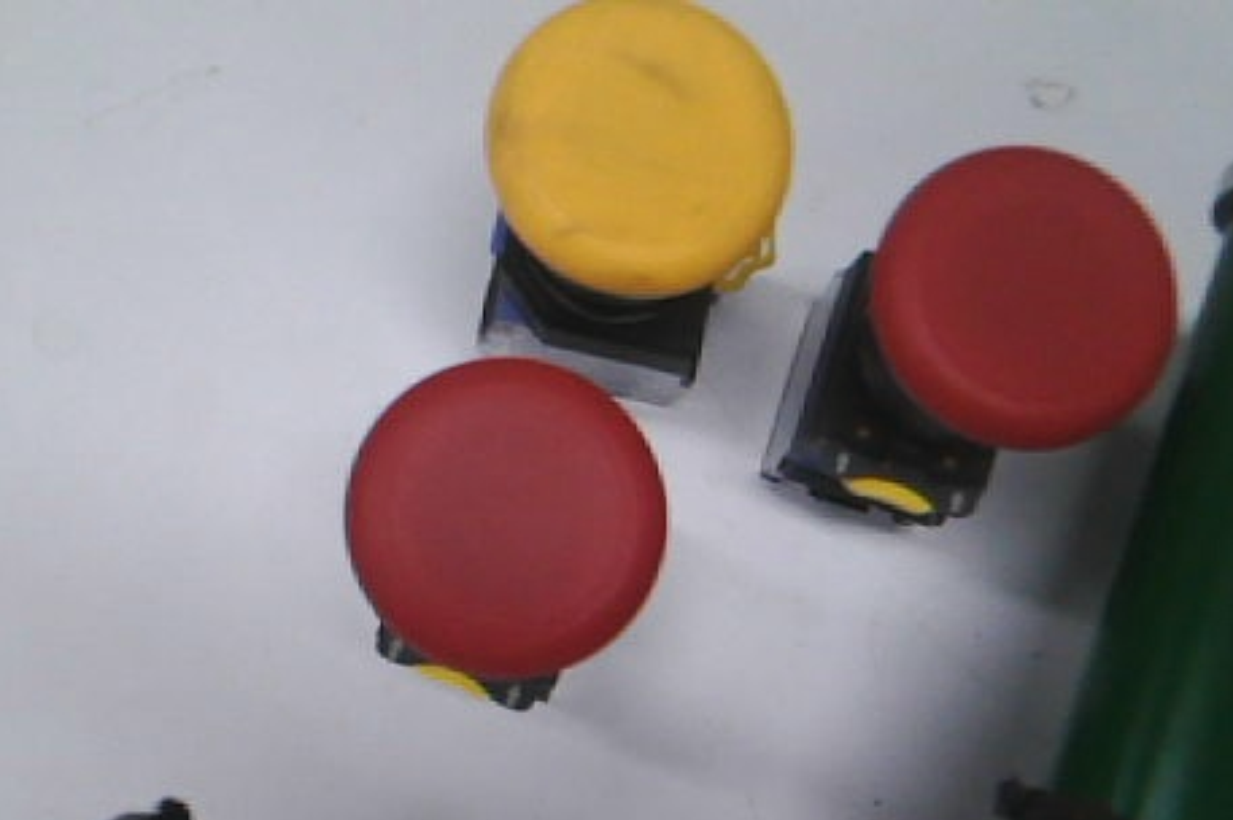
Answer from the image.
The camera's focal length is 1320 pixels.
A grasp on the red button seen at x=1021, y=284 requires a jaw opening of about 0.037 m.
